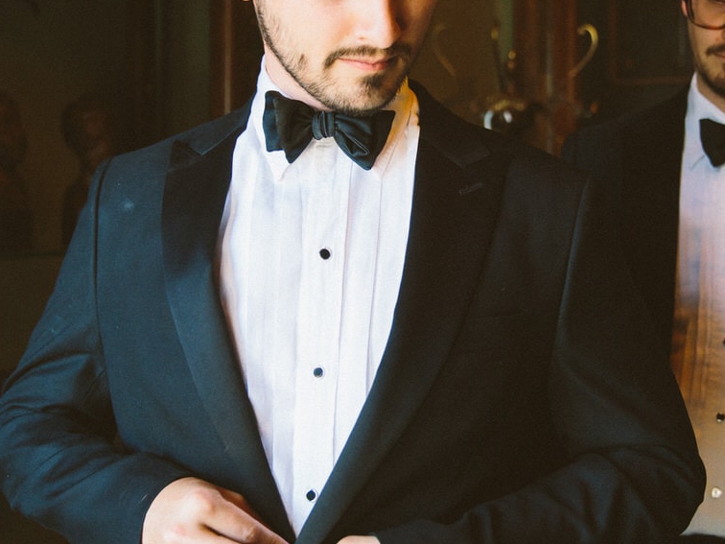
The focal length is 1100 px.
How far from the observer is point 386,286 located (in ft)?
4.04

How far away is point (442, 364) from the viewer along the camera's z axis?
1.17m

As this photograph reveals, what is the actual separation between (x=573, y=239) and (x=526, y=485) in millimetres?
276

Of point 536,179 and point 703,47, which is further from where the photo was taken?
point 703,47

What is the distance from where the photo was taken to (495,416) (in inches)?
47.6

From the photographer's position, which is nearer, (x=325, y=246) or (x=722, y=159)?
(x=325, y=246)

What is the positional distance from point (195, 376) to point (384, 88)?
37cm

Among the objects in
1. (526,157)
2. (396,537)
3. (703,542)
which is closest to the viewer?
(396,537)

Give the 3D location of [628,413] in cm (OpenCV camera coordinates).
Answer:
(29, 15, 121)

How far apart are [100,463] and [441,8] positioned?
2949mm

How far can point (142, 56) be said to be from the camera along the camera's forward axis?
9.29 feet

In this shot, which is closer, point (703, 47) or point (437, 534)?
point (437, 534)

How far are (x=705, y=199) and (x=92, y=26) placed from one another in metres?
1.63

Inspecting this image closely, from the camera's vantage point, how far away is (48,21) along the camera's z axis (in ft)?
8.90

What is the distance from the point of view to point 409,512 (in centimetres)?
117

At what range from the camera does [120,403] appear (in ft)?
4.21

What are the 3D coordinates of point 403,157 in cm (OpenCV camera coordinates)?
(5, -13, 130)

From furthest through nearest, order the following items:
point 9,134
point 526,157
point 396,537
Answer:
point 9,134 > point 526,157 > point 396,537

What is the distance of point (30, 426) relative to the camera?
1.30m

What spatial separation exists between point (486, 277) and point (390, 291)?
11cm

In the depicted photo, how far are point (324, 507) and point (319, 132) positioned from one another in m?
0.41

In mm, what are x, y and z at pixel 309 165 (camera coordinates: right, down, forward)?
(-62, -125, 1295)

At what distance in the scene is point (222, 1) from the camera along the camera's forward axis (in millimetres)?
2735
